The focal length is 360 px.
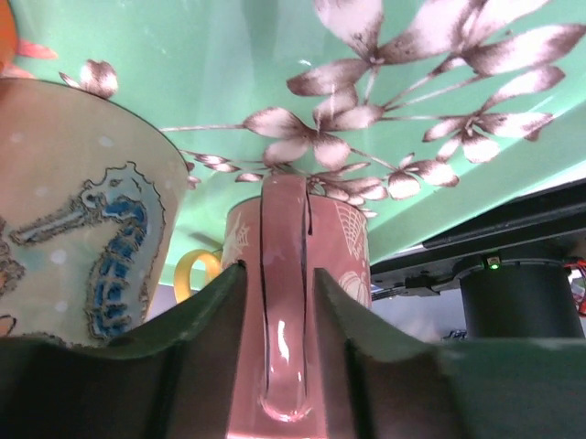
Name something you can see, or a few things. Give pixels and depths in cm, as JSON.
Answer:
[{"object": "green tray", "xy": [229, 73], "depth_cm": 11.7}, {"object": "seahorse mug", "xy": [82, 238], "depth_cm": 11.5}]

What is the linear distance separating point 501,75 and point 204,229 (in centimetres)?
18.2

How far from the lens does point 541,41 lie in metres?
0.100

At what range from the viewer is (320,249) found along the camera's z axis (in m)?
0.169

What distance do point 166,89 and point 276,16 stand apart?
0.049 metres

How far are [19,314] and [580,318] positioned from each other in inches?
10.38

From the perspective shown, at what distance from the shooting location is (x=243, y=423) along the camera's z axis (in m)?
0.141

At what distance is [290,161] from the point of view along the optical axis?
0.524ft

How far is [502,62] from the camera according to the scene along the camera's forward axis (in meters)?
0.107

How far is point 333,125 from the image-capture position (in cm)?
13.7

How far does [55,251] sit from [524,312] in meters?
0.227

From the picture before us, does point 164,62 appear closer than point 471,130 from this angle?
Yes

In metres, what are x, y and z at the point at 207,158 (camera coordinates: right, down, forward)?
(-0.037, -0.029, 0.161)

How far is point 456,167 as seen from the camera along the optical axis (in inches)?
6.23

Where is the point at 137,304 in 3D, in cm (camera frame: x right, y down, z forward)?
(-5.7, 3.0, 13.2)

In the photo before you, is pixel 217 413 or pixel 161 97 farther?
pixel 161 97

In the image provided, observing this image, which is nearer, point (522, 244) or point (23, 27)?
point (23, 27)

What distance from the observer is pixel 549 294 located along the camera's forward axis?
0.201 metres
